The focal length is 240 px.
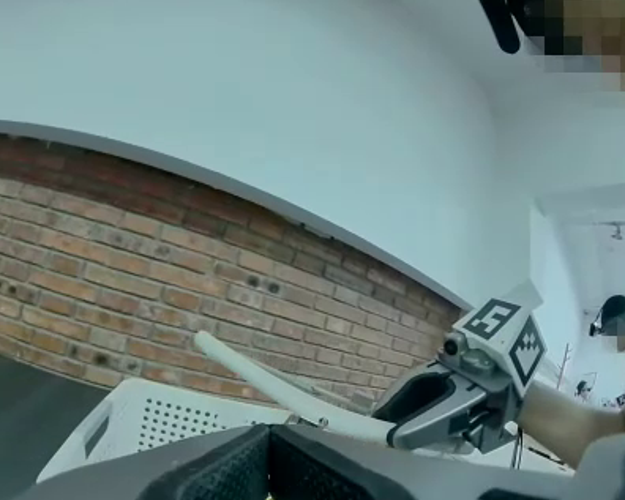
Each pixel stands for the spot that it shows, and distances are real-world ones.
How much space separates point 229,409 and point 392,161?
3.064 ft

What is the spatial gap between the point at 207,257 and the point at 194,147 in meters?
0.310

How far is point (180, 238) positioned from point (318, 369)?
2.120ft

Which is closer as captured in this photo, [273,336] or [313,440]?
[313,440]

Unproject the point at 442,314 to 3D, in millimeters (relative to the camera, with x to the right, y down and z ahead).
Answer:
(690, 308, 1168)

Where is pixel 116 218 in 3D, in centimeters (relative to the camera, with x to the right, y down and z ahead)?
(-55.1, -12.1, 55.3)

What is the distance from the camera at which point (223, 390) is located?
0.618 meters

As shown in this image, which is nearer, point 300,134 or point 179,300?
point 179,300

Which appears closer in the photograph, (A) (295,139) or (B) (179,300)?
(B) (179,300)

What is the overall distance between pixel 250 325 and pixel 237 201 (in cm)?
39.9

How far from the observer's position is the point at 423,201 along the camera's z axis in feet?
3.134

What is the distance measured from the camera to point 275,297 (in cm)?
74.9

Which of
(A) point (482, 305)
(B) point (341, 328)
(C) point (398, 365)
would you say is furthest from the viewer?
(C) point (398, 365)

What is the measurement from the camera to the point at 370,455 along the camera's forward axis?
0.216 ft

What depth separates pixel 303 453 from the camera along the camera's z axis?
7.0cm

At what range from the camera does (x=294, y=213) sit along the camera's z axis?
726 mm

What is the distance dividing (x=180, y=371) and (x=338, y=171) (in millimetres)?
790

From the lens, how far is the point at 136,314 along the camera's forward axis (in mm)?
539

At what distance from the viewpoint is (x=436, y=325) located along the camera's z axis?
1136 millimetres

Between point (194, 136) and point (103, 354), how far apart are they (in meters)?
0.665

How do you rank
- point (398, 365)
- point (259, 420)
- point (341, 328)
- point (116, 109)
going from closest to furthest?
1. point (259, 420)
2. point (116, 109)
3. point (341, 328)
4. point (398, 365)

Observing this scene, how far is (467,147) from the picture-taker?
123.7 cm

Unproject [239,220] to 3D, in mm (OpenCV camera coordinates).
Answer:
(-225, -99, 729)
